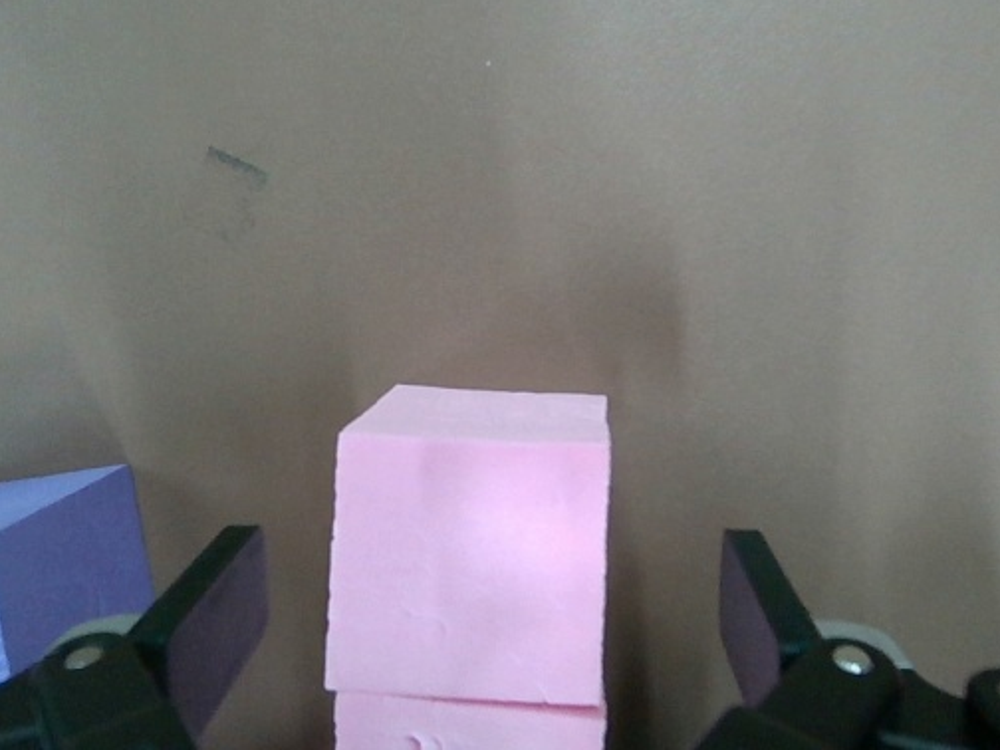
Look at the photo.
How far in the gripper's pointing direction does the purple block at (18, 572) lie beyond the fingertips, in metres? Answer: Roughly 0.017 metres ahead of the tips.
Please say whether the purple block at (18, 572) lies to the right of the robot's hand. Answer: No.
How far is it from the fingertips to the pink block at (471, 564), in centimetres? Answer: I'd put it at 0.7 centimetres.
